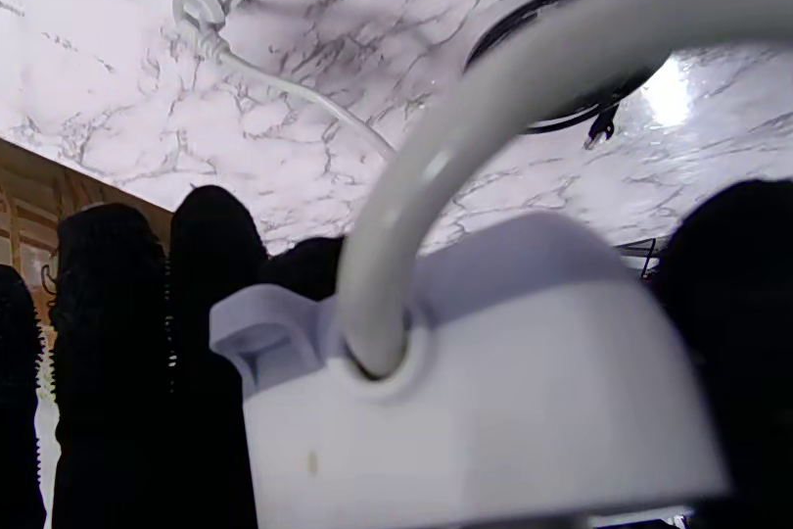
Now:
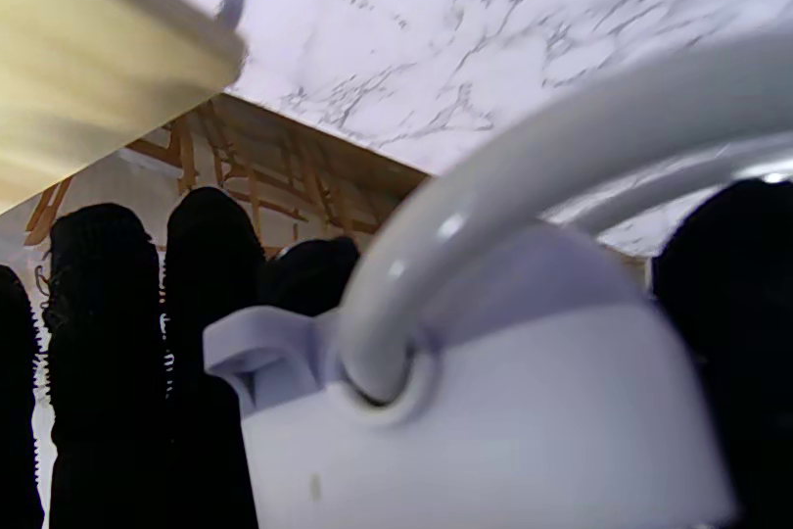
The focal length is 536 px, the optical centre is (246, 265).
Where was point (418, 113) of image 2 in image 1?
[148, 154]
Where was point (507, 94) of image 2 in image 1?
[219, 142]
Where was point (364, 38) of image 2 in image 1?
[78, 77]
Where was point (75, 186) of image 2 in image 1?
out of view
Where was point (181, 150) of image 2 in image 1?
out of view
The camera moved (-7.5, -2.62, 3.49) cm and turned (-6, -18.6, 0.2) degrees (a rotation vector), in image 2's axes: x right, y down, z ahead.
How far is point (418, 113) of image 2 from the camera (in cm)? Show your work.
Same point in image 1: (148, 154)
Lens distortion: small
Without the rotation = (148, 154) rotated by (6, 18.6, -0.2) degrees = (323, 94)
Shift in x = 323 - 418 = -95 px
Pixels from centre = 323 - 246 = 77 px
Depth = (focal length * move right - pixels from centre * move ahead) / shift = (536 * (-7.5) - 77 * 3.49) / (-95) = (-4020 - 268.73) / (-95) = -4288.73 / (-95) = 45.1 cm
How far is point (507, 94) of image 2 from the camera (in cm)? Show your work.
Same point in image 1: (219, 142)
Lens distortion: small
Without the rotation = (219, 142) rotated by (6, 18.6, -0.2) degrees = (398, 75)
Shift in x = 398 - 507 = -109 px
Pixels from centre = 398 - 246 = 152 px
Depth = (focal length * move right - pixels from centre * move ahead) / shift = (536 * (-7.5) - 152 * 3.49) / (-109) = (-4020 - 530.48) / (-109) = -4550.48 / (-109) = 41.7 cm
